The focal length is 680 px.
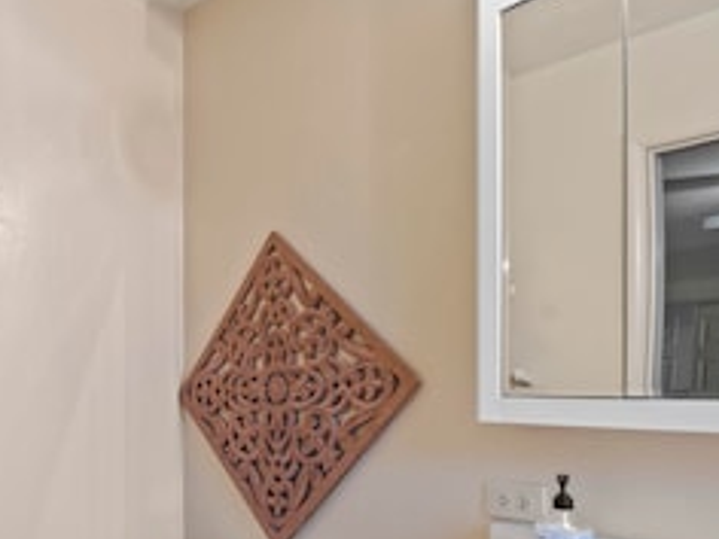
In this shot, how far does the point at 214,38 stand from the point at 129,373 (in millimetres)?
1033

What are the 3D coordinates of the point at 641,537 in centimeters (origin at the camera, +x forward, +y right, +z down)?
(128, 43, 46)

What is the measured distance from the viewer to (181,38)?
224 cm

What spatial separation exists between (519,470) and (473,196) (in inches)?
21.5

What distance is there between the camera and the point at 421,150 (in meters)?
1.65

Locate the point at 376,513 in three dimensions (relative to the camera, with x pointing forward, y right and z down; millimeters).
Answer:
(1568, 24, 559)

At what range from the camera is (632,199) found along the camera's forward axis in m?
1.39

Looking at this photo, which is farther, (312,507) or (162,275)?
(162,275)

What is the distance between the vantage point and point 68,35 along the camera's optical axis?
75.5 inches

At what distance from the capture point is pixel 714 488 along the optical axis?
4.10 feet

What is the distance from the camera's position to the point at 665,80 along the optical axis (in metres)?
1.40

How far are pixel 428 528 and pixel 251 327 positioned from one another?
2.30ft

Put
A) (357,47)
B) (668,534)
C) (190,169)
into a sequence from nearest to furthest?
(668,534) → (357,47) → (190,169)

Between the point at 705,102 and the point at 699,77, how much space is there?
0.13ft

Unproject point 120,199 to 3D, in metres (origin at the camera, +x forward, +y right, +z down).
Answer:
(1.97, -0.72, -0.21)

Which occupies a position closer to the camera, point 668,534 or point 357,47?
point 668,534

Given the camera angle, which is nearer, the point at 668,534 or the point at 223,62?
the point at 668,534

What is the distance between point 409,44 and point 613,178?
553 mm

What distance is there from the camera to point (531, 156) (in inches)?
58.9

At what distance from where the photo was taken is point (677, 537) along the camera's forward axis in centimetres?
126

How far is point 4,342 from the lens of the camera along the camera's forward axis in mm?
1610

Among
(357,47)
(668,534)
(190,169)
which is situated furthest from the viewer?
(190,169)

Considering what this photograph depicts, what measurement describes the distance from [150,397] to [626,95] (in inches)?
51.9
